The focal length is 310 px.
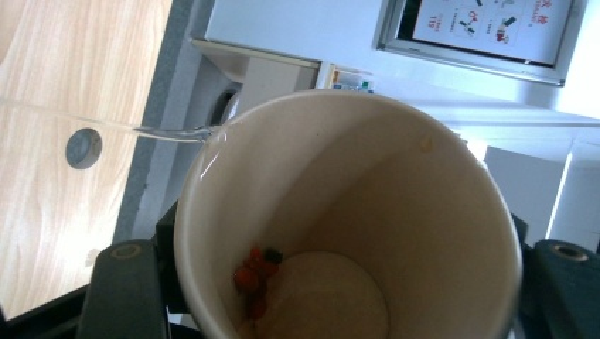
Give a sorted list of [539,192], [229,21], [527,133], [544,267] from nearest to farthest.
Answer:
[544,267], [229,21], [527,133], [539,192]

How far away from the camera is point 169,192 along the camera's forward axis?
1.699 meters

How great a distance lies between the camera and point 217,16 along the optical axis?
1520mm

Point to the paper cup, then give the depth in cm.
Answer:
(396, 212), 10.8 cm

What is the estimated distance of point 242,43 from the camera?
59.05 inches

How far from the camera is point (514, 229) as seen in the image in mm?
67

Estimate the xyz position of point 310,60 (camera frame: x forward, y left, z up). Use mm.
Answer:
(1455, -54, 518)

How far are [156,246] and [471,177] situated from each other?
3.10 inches

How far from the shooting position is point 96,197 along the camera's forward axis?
0.391 meters

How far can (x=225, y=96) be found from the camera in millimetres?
2093

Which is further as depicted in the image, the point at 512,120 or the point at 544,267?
the point at 512,120

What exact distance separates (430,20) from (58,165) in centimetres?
149.8

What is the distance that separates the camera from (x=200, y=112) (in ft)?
5.926

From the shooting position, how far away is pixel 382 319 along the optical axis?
0.411 feet

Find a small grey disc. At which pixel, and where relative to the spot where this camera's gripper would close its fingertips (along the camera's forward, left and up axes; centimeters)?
[84, 147], offset (24.0, 25.7, 3.2)

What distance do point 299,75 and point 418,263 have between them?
1.456m

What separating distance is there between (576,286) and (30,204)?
408 millimetres

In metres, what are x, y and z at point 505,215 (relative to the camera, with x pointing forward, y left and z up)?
(0.069, -0.047, -0.010)
